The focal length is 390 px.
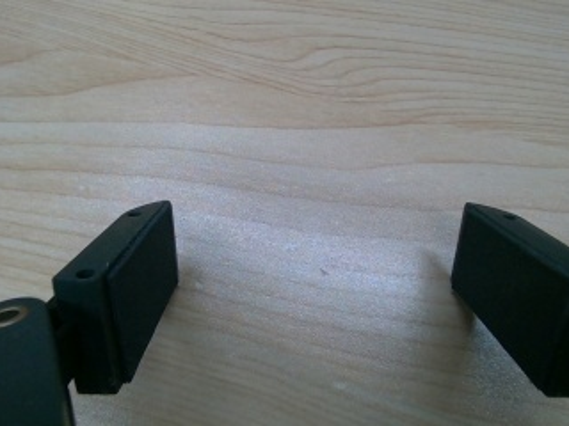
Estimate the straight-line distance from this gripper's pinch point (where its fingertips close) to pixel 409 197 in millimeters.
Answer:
30

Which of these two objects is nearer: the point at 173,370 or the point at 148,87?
the point at 173,370

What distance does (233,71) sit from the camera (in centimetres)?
13.8

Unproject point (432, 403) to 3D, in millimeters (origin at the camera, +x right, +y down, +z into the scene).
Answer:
(34, 44, 89)

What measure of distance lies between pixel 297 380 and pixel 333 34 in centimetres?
12.3

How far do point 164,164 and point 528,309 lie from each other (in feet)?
0.33

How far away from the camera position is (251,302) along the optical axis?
9.9 cm

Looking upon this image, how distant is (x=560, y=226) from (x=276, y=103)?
0.09 m

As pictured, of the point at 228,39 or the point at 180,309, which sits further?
the point at 228,39

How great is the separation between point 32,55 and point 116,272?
124mm

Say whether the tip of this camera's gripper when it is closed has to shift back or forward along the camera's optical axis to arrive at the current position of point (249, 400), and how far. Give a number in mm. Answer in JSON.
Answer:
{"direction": "back", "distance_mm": 24}

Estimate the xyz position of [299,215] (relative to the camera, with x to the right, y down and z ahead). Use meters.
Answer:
(0.004, 0.001, 0.111)

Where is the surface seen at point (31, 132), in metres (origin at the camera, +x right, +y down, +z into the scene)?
(-0.082, -0.026, 0.125)

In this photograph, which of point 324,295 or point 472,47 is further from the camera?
point 472,47

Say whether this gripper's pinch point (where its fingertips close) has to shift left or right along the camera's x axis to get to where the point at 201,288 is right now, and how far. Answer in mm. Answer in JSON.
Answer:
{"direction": "left", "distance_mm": 30}

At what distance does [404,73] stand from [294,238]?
0.08 meters

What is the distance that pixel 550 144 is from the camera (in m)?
0.12

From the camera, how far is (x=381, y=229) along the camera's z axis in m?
0.11

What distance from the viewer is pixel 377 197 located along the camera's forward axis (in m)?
0.11

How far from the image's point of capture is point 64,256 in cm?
10.5

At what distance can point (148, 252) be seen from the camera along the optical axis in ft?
0.24

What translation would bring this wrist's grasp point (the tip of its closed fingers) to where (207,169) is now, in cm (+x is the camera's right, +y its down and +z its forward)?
(-3.2, -2.0, 0.6)

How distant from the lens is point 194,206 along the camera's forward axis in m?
0.11

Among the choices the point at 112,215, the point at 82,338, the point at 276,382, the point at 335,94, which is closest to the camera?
the point at 82,338

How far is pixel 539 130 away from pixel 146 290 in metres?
0.13

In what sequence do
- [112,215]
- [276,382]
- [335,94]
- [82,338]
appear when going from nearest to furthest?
1. [82,338]
2. [276,382]
3. [112,215]
4. [335,94]

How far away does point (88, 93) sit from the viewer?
5.23 inches
